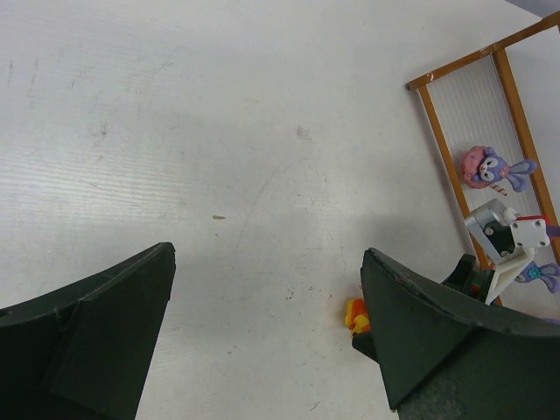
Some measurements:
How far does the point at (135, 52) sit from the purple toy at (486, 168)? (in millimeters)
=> 413 mm
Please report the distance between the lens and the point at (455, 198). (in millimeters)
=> 472 mm
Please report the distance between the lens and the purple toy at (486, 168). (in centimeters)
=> 42.3 cm
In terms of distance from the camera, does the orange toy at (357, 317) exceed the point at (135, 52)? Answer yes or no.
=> yes
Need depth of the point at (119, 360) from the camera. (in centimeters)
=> 10.0 cm
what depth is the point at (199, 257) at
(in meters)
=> 0.325 m
